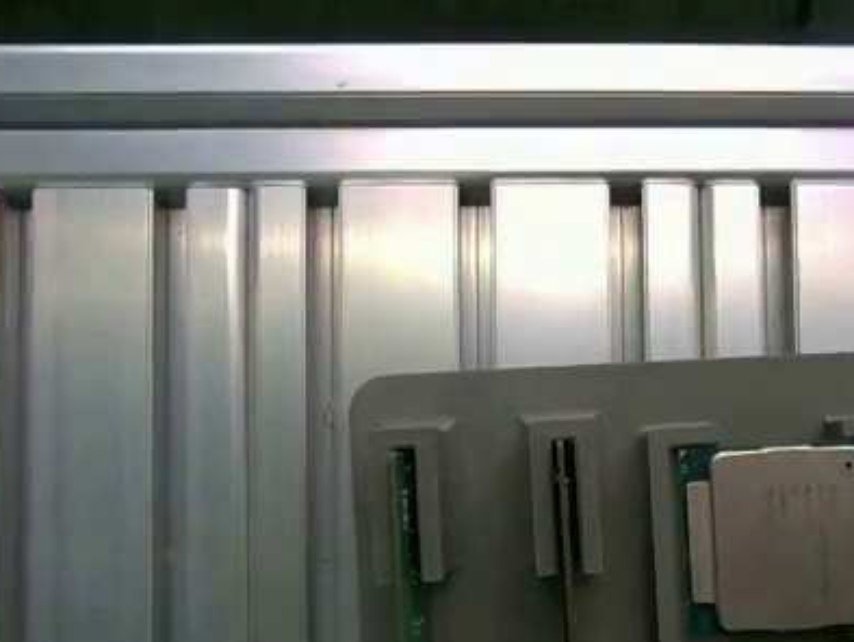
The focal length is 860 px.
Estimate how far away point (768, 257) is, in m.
0.23
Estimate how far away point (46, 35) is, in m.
1.06
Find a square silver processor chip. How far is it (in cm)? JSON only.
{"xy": [792, 512], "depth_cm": 20.2}
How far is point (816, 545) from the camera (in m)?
0.20
